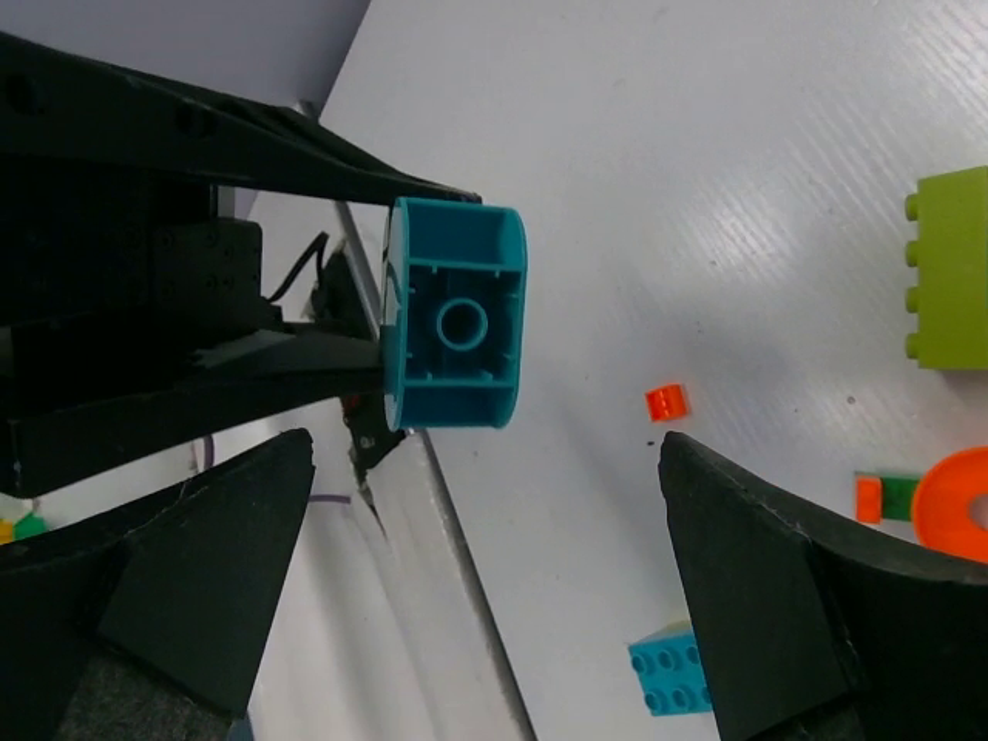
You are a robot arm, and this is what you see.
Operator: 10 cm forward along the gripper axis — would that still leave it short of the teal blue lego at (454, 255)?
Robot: no
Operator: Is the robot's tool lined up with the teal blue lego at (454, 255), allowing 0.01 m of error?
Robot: no
